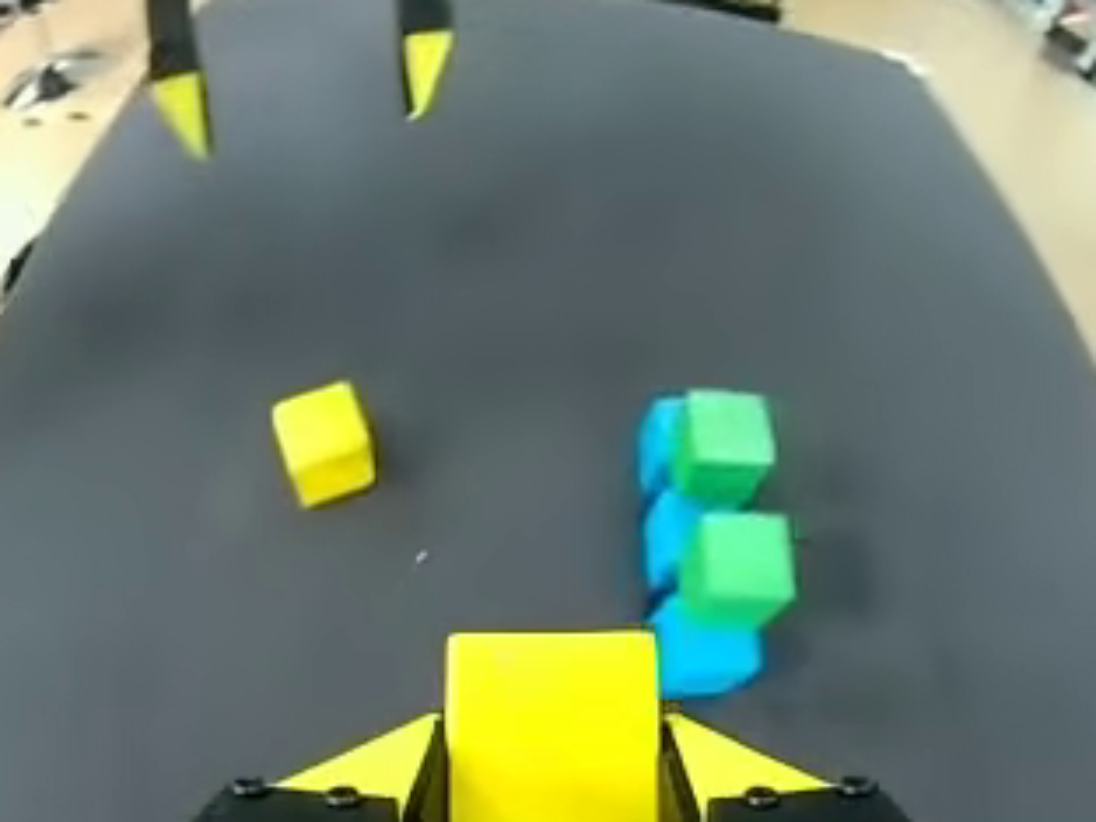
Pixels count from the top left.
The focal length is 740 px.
Can you tell how far the green cube at pixel (740,571) is from the camera, in metres? Tell me briefly.
=> The green cube at pixel (740,571) sits 0.227 m from the camera.
How far into the scene is the yellow cube at pixel (327,449), counting from the camera, in metres? Tell me briefly.
=> The yellow cube at pixel (327,449) lies at roughly 0.260 m from the camera.
Not the length, the width: how wide is the green cube at pixel (740,571), in metres? Tell me briefly.
=> Edge to edge, the green cube at pixel (740,571) spans 0.035 m.
